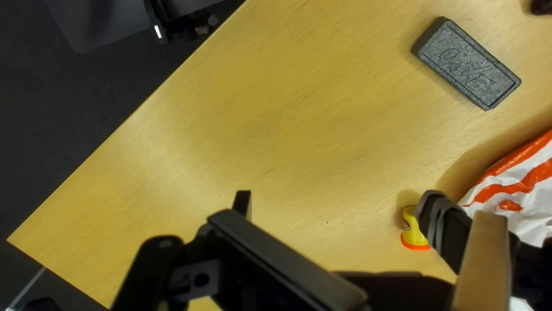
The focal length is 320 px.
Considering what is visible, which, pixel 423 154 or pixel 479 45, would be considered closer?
pixel 479 45

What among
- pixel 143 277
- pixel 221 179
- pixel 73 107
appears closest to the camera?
pixel 143 277

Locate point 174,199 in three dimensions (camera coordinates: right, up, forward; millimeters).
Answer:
(-180, -74, 552)

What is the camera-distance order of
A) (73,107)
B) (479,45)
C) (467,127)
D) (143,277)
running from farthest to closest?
1. (73,107)
2. (467,127)
3. (479,45)
4. (143,277)

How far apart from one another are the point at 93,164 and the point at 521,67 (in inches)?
25.21

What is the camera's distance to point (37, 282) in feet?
5.444

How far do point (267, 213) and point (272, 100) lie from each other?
203 mm

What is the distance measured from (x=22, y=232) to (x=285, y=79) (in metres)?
0.615

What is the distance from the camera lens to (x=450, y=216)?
0.137 metres

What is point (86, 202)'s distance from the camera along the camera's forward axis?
0.577 meters

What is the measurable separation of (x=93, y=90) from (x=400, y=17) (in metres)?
1.229

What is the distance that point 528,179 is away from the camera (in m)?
0.424

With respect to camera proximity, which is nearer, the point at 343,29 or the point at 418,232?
the point at 343,29

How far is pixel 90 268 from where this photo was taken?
667 millimetres

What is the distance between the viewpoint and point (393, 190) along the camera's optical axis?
0.497m

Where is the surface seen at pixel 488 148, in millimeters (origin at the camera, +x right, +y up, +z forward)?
(298, 12, 447)

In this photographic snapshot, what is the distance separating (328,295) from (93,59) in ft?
4.509

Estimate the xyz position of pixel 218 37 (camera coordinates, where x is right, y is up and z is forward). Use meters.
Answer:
(-0.077, 0.157, 0.413)

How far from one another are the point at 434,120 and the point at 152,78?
1.056 m

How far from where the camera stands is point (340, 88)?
42.9cm

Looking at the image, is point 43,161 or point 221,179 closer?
point 221,179

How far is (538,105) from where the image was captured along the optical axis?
1.351 ft

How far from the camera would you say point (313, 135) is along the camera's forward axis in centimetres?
46.5
